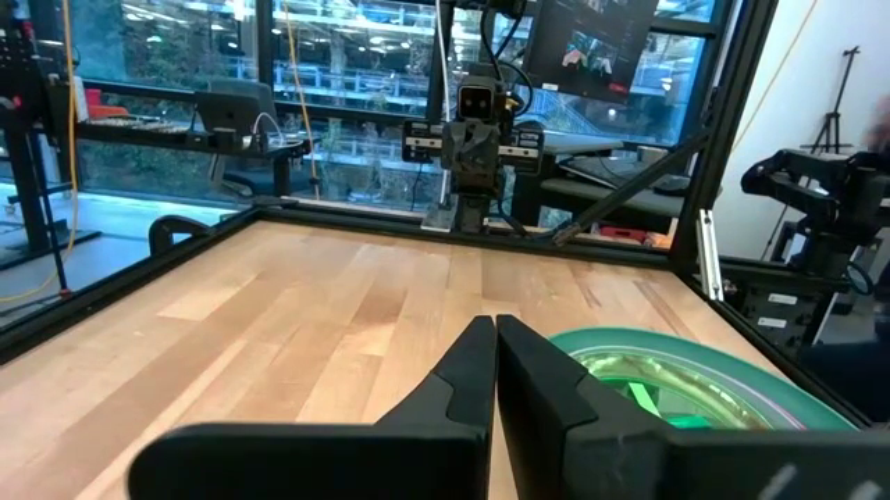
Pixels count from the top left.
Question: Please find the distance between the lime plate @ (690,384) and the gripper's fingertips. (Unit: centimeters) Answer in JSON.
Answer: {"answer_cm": 34.2}

